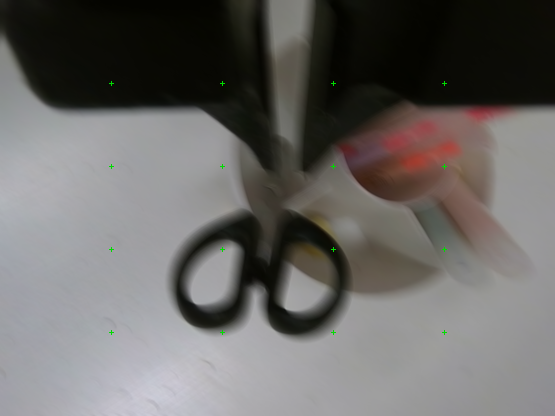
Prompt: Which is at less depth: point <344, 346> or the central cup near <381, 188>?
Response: the central cup near <381, 188>

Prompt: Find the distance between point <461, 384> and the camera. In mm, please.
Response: 272 mm

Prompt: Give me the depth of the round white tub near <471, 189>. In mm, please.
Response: 184 mm

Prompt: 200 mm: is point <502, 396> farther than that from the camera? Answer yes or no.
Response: yes

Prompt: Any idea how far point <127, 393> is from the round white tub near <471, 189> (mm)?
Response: 248 mm

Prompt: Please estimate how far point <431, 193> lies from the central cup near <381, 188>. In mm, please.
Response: 25 mm

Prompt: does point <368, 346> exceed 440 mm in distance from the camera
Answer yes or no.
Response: no

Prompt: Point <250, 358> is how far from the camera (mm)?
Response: 242 mm

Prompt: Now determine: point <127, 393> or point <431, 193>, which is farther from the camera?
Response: point <127, 393>

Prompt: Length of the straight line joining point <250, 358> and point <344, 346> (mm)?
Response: 72 mm

